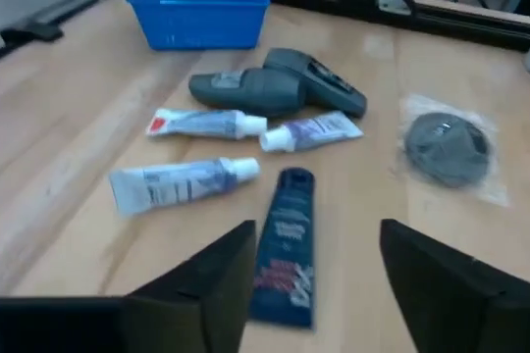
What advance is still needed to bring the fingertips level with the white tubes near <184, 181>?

The white tubes near <184, 181>: 107 mm.

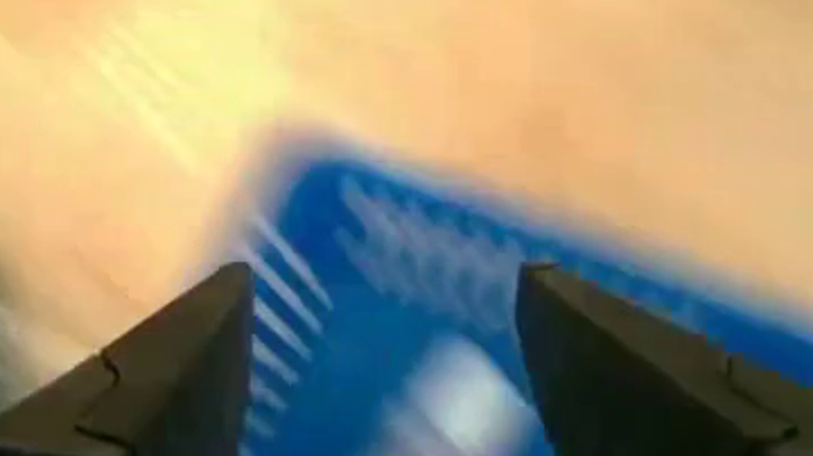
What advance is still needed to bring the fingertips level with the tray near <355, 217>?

The tray near <355, 217>: 102 mm.

